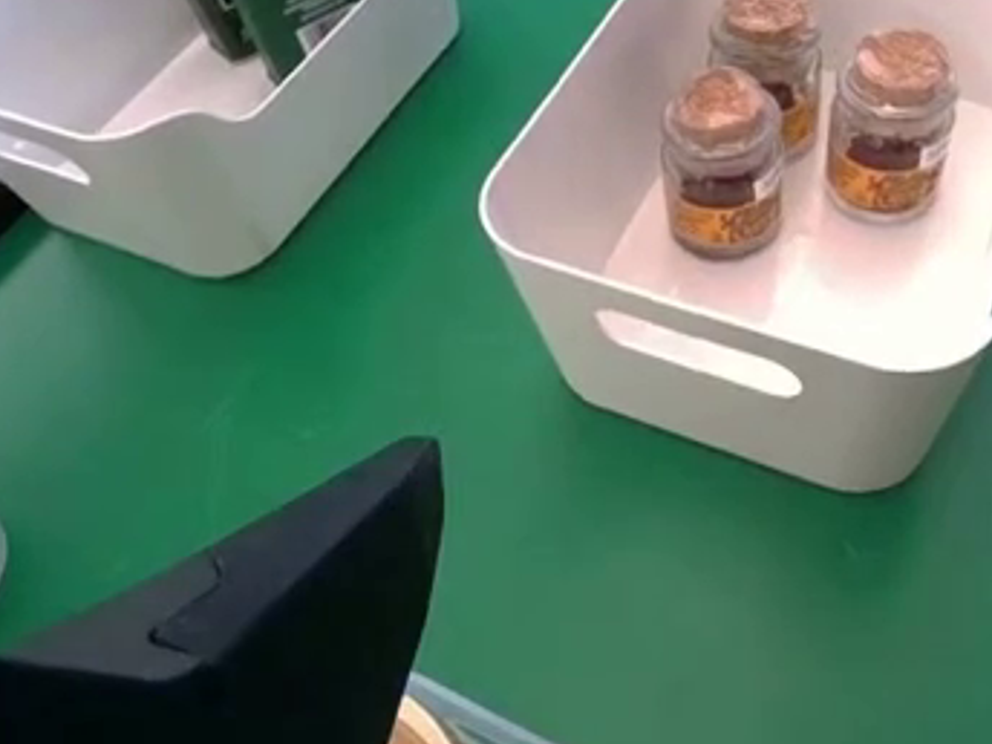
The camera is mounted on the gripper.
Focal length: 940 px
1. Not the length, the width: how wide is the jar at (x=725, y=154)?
4.0 centimeters.
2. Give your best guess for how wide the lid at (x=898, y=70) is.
3.1 centimeters.
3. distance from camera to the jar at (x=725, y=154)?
29.7 centimeters.
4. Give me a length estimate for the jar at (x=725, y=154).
6.4 centimeters.
